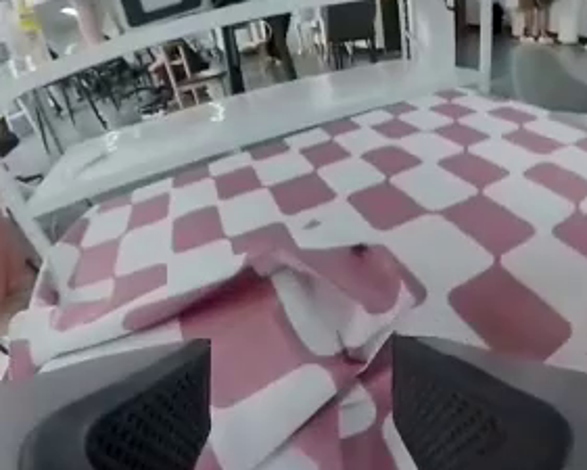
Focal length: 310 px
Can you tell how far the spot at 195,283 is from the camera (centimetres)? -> 31.2
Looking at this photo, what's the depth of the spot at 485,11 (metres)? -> 1.017
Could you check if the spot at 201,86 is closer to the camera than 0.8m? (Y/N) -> N
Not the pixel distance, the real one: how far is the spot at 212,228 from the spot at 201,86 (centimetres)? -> 180.9
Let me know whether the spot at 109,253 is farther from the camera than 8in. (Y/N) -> Y
